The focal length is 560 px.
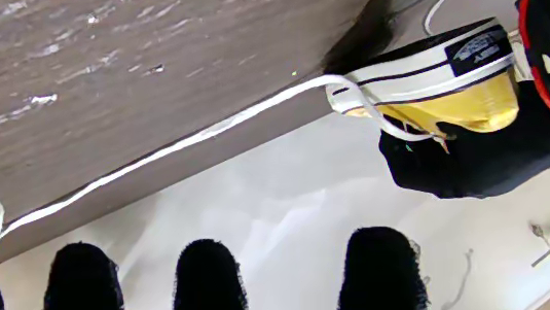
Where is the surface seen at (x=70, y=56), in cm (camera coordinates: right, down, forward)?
(-9.0, -4.3, 23.8)

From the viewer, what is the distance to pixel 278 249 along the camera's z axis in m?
0.646

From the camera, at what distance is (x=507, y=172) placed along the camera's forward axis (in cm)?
43.0

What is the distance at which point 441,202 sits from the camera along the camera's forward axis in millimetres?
764

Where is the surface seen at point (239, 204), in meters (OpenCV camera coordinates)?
(-0.043, 0.057, 0.641)

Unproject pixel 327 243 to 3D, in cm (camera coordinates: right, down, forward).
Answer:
(5.8, 10.5, 67.7)

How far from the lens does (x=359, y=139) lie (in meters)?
0.737

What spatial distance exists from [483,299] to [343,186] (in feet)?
0.750

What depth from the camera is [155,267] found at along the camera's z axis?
0.577 m

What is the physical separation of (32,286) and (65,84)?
33.1 centimetres

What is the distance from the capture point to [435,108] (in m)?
0.421

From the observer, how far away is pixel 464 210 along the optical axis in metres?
0.775

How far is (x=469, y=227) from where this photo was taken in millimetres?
770

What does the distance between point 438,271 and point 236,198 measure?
0.274 m

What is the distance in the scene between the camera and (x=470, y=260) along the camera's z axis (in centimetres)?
75.7
